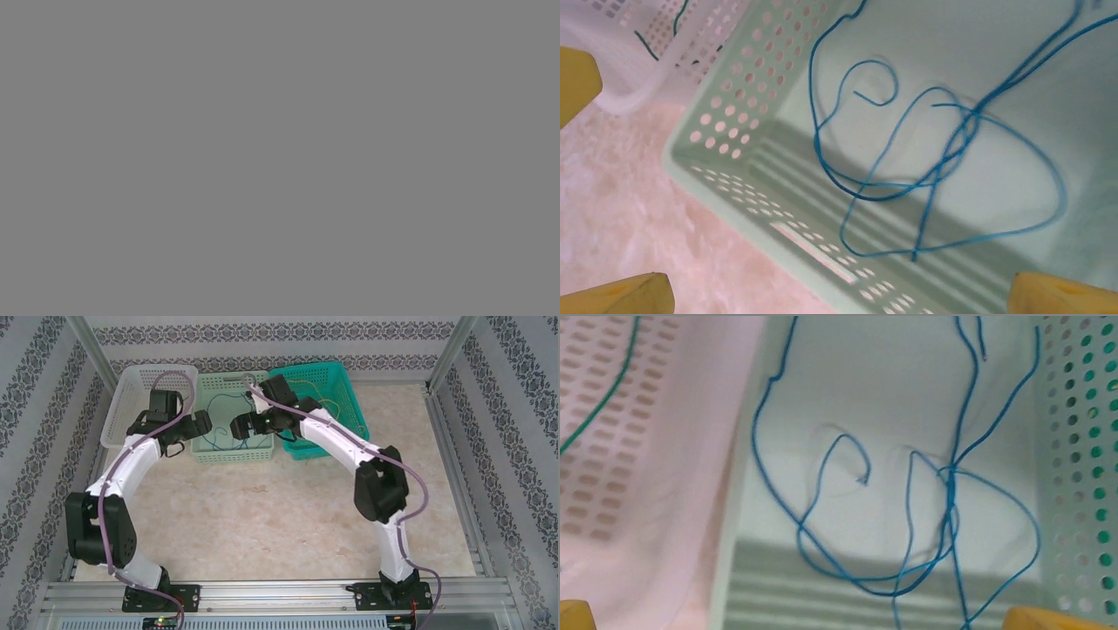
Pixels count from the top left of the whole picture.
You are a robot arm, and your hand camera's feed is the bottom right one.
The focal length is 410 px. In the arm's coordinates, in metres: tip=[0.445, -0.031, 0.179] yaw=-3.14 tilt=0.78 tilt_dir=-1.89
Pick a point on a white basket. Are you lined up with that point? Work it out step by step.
White basket: at (563, 316)
Going straight down, the gripper lands at: (715, 603)
Error right in the picture ≈ -0.106 m
Error up in the picture ≈ 0.170 m
Picture right, in the arm's axes = (cos(yaw), sin(yaw)) = (cos(-3.14), sin(-3.14)) = (-1.000, -0.002)
Picture up, in the arm's axes = (-sin(yaw), cos(yaw)) = (0.002, -1.000)
Move = error right × picture right + error up × picture up = -0.106 × (-1.000, -0.002) + 0.170 × (0.002, -1.000) = (0.106, -0.170) m
New position = tip + move = (0.445, -0.031) + (0.106, -0.170) = (0.551, -0.201) m
Distance to move = √(0.106² + (-0.170)²) = 0.200 m
Lined up (within 0.02 m)? 0.200 ≥ 0.02, so no
